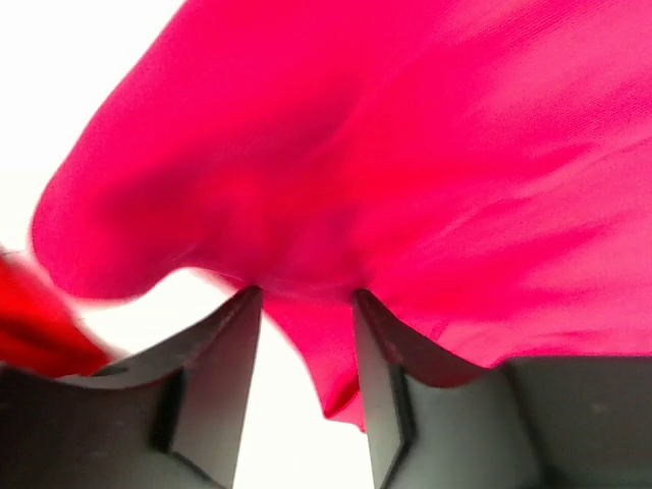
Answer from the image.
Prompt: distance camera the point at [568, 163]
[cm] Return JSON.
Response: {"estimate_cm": 11.7}

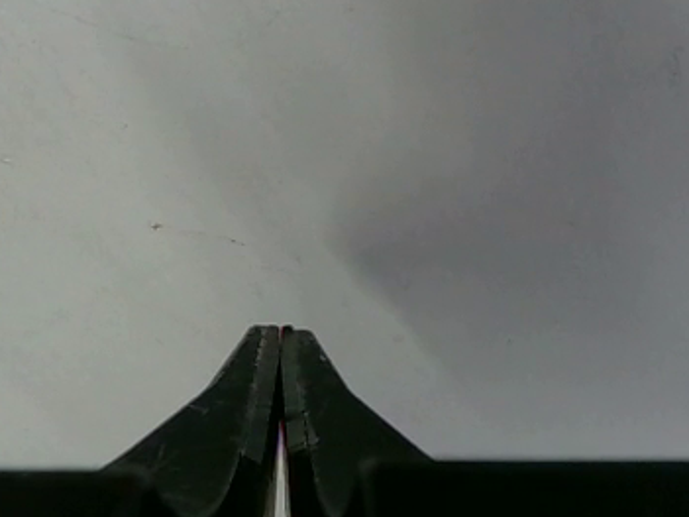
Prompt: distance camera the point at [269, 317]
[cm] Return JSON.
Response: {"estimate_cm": 18.9}

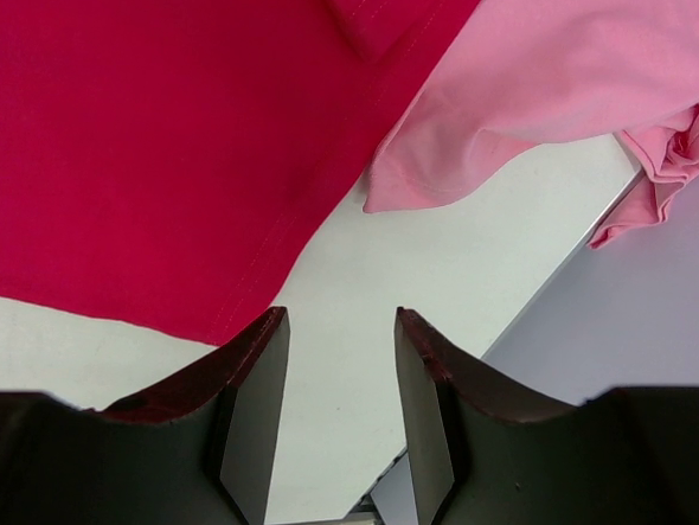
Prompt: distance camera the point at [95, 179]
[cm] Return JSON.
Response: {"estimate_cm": 18.1}

